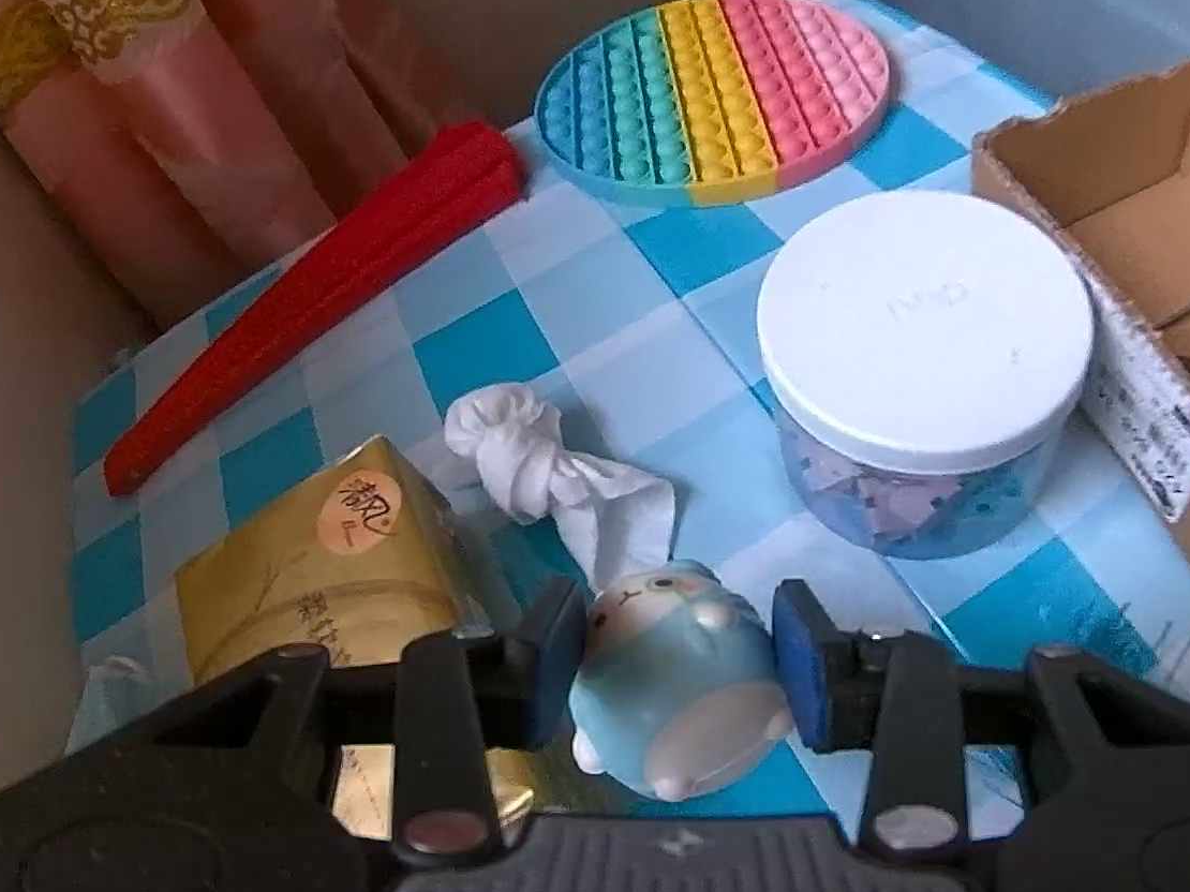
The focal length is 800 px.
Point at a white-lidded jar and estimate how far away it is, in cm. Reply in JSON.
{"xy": [924, 328], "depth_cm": 21.7}
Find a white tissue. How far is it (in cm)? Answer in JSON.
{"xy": [614, 517], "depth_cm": 27.1}
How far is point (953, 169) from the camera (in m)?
0.36
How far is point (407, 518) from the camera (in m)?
0.23
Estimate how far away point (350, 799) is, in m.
0.18
